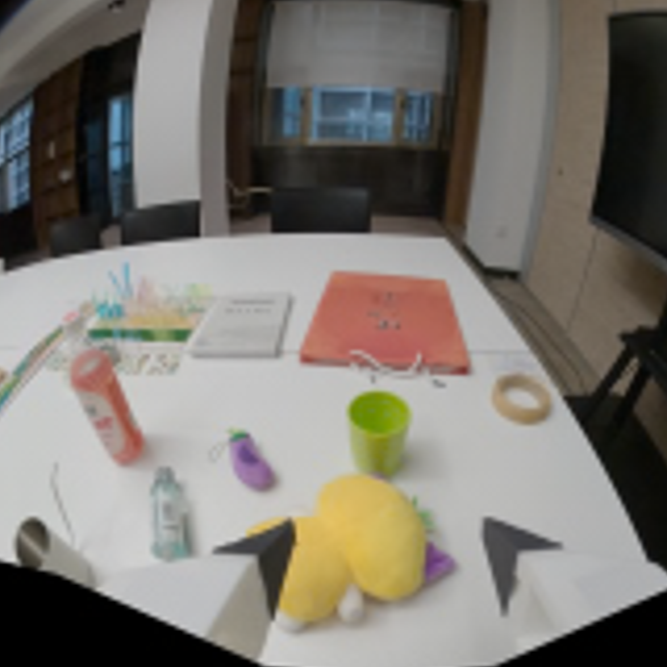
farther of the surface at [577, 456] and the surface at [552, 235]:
The surface at [552, 235].
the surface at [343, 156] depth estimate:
450.4 cm.
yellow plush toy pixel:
[356, 548]
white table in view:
Yes.
